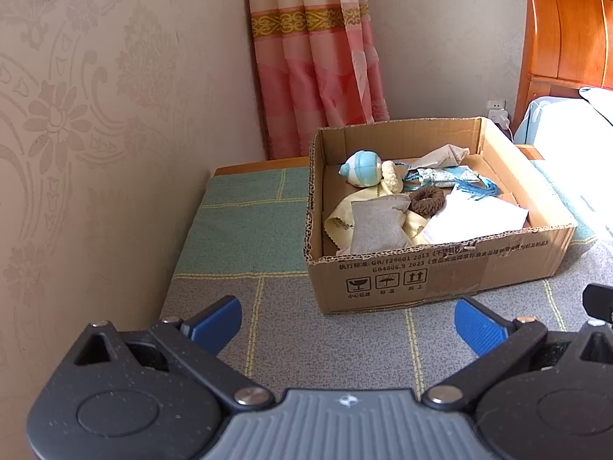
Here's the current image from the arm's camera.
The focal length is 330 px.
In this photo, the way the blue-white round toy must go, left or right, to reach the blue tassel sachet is right.
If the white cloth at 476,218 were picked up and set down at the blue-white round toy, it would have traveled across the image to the left.
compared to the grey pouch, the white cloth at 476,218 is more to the right in this shot.
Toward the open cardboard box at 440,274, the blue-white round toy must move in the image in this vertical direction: down.
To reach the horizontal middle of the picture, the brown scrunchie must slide left.
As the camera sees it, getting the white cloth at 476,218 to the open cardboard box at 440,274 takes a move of 6.1 cm to the left, 4.8 cm down and 6.9 cm back.
